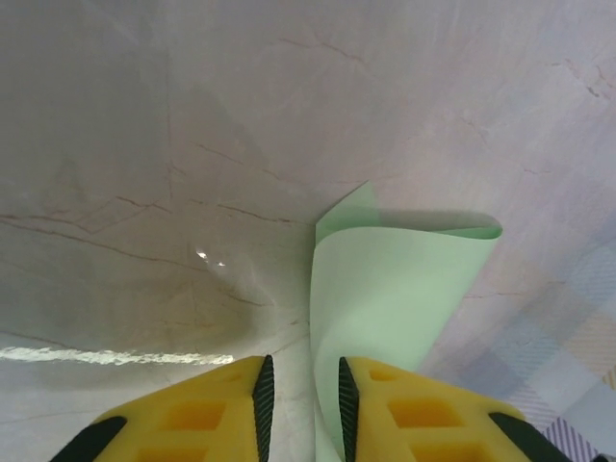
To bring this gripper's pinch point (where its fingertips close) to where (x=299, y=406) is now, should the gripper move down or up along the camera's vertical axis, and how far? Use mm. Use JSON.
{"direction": "down", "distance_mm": 27}

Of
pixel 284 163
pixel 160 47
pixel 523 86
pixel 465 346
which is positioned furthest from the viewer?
pixel 465 346

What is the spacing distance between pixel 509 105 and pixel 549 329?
208 mm

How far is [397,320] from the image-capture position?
0.120 meters

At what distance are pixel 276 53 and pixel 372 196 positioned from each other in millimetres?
42

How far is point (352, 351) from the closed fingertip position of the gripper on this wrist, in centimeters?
2.9

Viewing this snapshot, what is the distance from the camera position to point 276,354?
0.109 metres

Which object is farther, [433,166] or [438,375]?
[438,375]

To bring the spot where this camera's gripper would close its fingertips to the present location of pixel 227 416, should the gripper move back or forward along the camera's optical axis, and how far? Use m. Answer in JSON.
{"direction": "back", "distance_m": 0.029}

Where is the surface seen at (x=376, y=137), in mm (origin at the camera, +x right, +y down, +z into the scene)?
(16, -20, 81)

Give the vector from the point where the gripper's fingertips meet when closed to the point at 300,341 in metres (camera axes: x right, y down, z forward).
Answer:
(-0.001, -0.003, 0.018)

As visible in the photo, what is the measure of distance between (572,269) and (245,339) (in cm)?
18.5

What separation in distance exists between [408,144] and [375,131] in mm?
11

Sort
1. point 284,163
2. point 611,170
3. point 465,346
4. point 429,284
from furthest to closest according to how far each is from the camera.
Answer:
point 465,346 > point 611,170 > point 429,284 > point 284,163

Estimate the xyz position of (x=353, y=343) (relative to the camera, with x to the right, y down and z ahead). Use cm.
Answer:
(1.6, 3.4, 11.5)

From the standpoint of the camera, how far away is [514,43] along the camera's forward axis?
0.278ft

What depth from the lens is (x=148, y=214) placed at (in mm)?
66

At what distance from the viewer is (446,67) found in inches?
3.11

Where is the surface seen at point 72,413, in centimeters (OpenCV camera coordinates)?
(-5.1, 4.1, 8.4)

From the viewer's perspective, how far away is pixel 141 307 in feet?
0.250

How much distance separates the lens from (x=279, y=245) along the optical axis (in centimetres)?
8.5

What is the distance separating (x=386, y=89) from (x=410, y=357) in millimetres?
102

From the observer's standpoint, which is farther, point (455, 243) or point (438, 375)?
point (438, 375)

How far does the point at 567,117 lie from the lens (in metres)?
0.112

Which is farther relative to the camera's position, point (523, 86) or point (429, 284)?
point (429, 284)

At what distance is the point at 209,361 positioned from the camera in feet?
0.316

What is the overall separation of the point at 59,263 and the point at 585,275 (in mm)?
255
